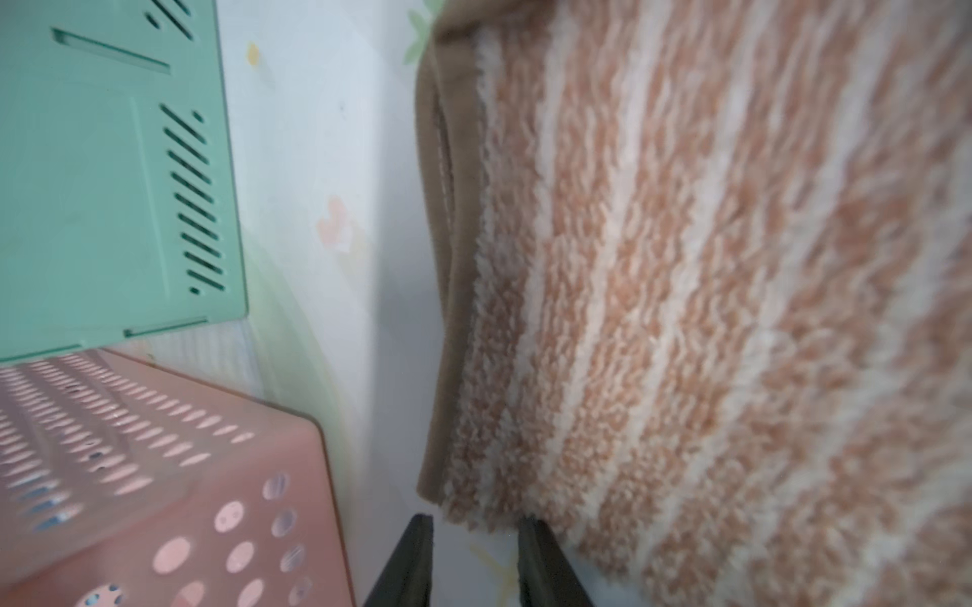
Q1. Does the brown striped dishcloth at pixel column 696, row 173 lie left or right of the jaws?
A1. right

